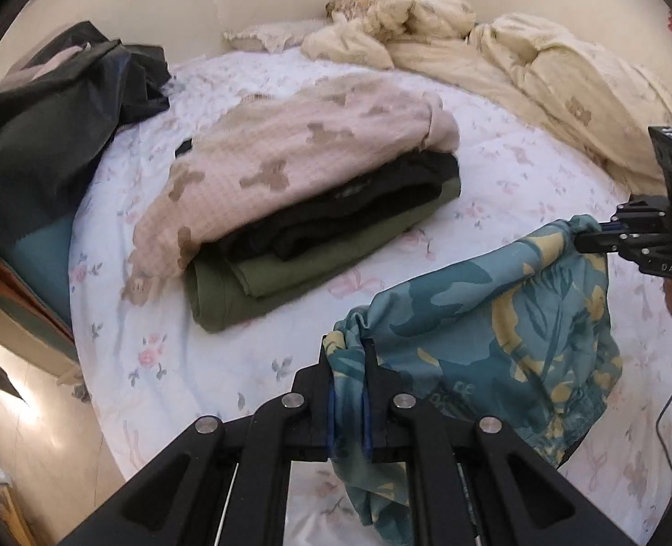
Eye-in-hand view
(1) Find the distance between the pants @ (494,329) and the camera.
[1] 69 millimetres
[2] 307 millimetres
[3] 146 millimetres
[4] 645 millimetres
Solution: [3] 146 millimetres
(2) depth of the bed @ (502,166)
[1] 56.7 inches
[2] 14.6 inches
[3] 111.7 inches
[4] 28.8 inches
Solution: [2] 14.6 inches
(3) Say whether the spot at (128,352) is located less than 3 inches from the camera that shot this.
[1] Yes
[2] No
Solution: [2] No
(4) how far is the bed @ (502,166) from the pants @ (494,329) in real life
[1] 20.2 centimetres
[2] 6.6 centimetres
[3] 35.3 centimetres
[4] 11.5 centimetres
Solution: [3] 35.3 centimetres
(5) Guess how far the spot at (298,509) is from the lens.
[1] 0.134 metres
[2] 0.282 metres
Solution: [1] 0.134 metres
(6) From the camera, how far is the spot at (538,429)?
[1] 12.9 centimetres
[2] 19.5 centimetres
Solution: [1] 12.9 centimetres
